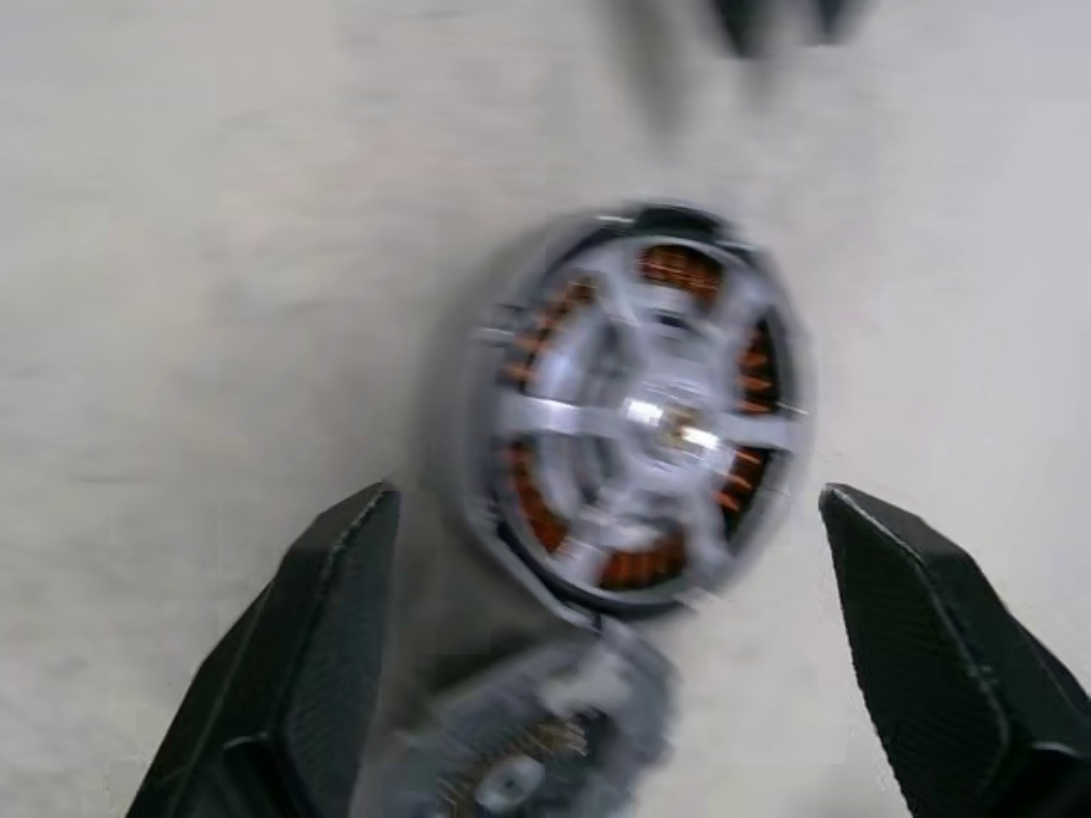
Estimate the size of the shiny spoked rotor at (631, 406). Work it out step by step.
Actual span ≈ 9.2 cm
Edges: (627, 611), (636, 209)
Span in pixels = √((636 - 627)² + (611 - 209)²) = 402 px
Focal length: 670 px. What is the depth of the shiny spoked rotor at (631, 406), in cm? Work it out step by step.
Distance = focal length × actual span / span in pixels = 670 × 9.2 / 402 = 15.3 cm
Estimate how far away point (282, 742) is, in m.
0.060
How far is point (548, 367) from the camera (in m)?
0.140
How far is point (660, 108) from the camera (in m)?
0.168
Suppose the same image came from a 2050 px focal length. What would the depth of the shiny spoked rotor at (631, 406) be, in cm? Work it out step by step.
Distance = focal length × actual span / span in pixels = 2050 × 9.2 / 402 = 46.9 cm
